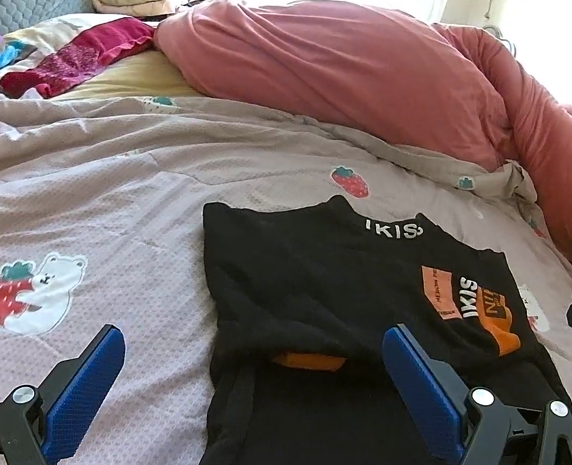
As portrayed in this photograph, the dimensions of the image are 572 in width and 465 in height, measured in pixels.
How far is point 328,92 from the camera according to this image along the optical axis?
0.510 meters

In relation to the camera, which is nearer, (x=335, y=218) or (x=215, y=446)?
(x=215, y=446)

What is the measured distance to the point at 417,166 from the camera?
53.6cm

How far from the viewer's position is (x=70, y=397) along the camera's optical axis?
63mm

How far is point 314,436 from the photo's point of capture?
16.4 centimetres

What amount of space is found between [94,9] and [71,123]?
1.568 meters

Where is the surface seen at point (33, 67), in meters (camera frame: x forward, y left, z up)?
(0.459, 0.531, 0.369)

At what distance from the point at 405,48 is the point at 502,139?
329mm

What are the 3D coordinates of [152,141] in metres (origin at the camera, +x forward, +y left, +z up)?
(0.369, 0.167, 0.117)

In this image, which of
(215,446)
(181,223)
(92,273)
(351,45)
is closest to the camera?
(215,446)

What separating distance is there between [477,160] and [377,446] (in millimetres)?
601

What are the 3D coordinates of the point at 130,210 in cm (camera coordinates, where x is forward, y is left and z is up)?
(29.2, 15.5, 2.3)

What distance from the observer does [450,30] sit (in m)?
0.563

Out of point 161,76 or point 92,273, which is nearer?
point 92,273

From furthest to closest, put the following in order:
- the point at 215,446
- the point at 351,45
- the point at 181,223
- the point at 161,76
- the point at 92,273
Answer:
the point at 161,76 → the point at 351,45 → the point at 181,223 → the point at 92,273 → the point at 215,446

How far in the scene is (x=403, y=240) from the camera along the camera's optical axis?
0.374 metres

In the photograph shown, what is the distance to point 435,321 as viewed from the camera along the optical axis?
270mm

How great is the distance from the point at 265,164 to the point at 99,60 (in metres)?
0.535

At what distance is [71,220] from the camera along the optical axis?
0.855ft

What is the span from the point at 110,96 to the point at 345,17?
1.494 feet

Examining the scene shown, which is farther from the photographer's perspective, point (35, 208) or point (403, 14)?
point (403, 14)

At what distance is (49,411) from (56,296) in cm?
18.7

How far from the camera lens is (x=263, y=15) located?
1.698 feet
